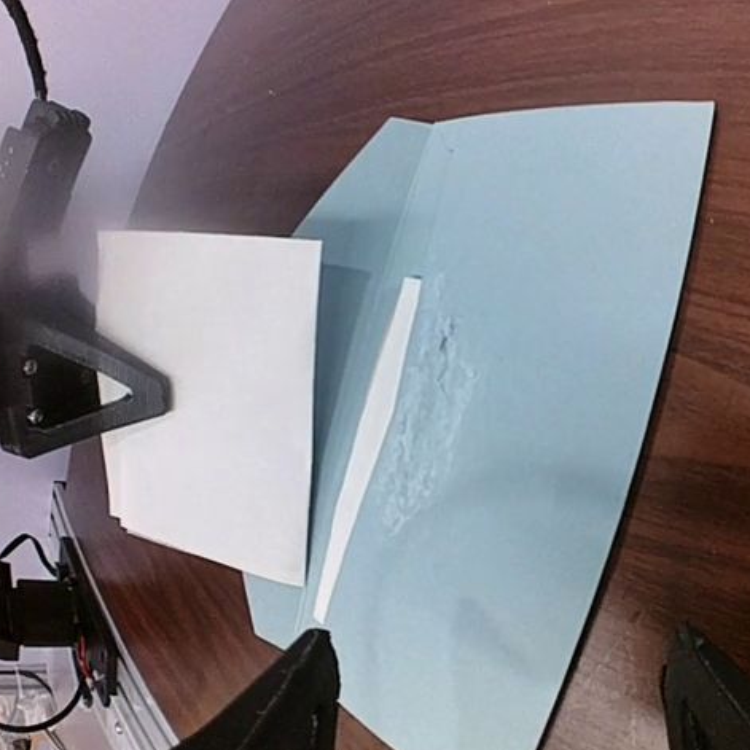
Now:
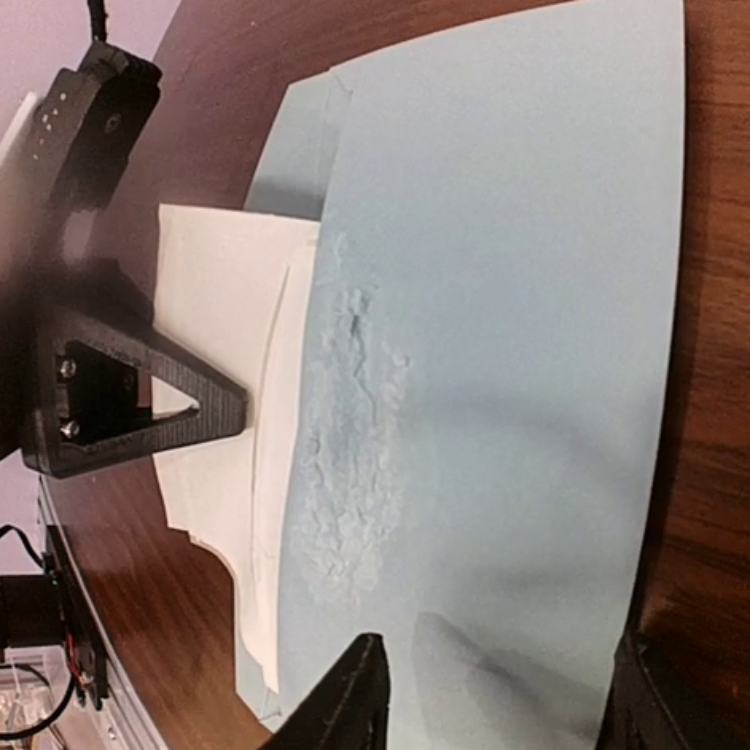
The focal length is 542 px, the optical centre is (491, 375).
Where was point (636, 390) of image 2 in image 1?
[554, 421]
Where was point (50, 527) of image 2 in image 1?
[64, 539]
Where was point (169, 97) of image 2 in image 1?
[191, 150]
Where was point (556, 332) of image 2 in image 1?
[502, 379]
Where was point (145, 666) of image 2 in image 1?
[159, 661]
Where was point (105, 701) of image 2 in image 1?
[114, 698]
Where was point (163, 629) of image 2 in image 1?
[180, 625]
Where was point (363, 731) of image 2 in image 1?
on the gripper
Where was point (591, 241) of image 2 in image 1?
[528, 313]
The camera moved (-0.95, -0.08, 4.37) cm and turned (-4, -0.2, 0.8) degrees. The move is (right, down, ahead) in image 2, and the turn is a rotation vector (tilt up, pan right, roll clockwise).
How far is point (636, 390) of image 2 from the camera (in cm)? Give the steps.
Same point in image 1: (554, 421)
Lens distortion: small
With the camera's turn undone = (554, 421) rotated by (4, 0.2, -0.8) degrees = (556, 382)
Shift in x = 556 - 636 = -80 px
Pixels from centre = 556 - 491 = 65 px
Depth = (focal length * move right - pixels from centre * move ahead) / shift = (542 * (-0.95) - 65 * 4.37) / (-80) = (-514.9 - 284.05) / (-80) = -798.95 / (-80) = 10.0 cm
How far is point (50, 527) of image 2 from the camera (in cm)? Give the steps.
Same point in image 1: (64, 539)
Lens distortion: too large to triangulate
Estimated depth ~ 38.4 cm
